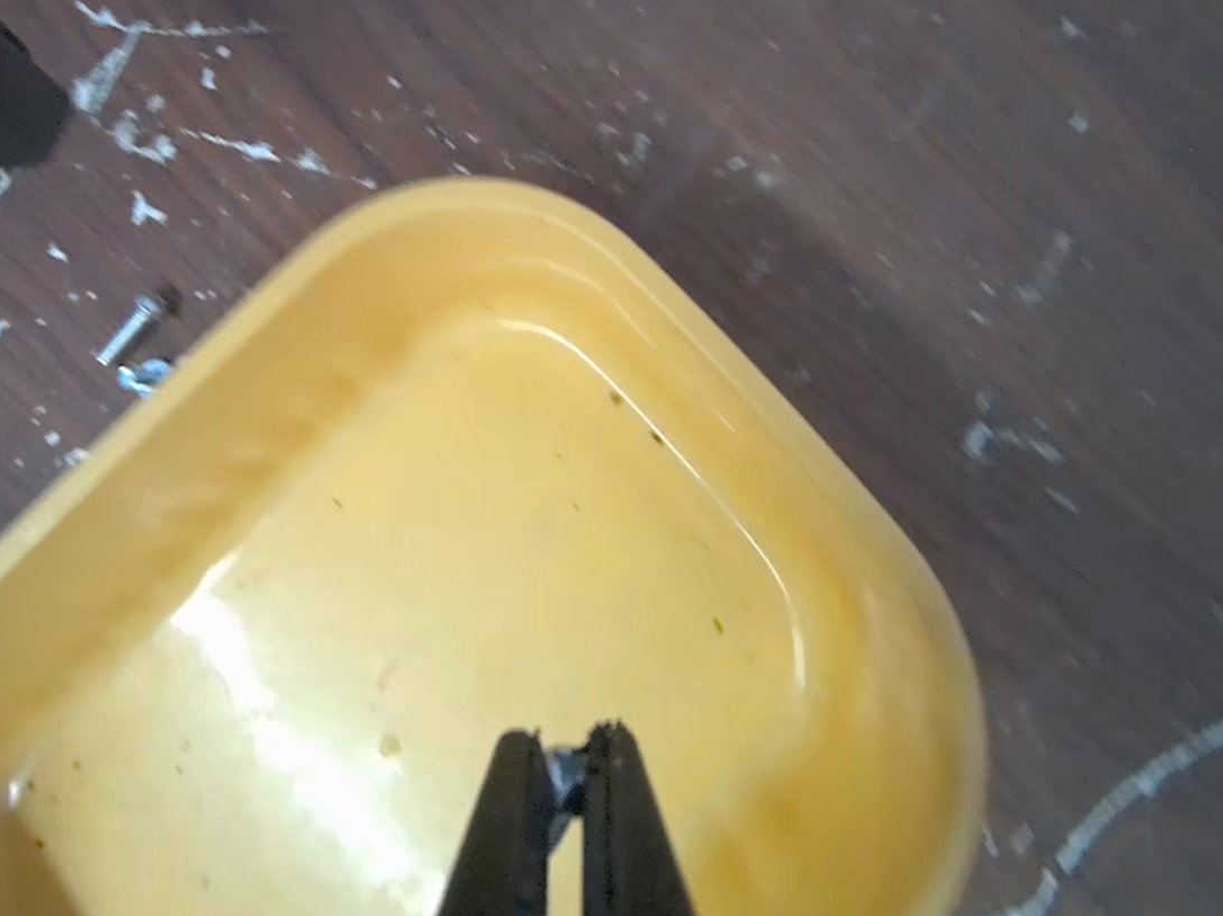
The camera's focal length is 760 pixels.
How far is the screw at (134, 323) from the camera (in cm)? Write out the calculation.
Real size ≈ 2.5 cm
Opposite edges: (98, 360), (159, 299)
Apparent size = √((159 − 98)² + (360 − 299)²) = 86 px
Depth = focal length × real size / apparent size = 760 × 2.5 / 86 = 22.1 cm
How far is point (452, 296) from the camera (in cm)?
20.5
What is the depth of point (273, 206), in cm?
22.5
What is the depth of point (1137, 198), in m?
0.208
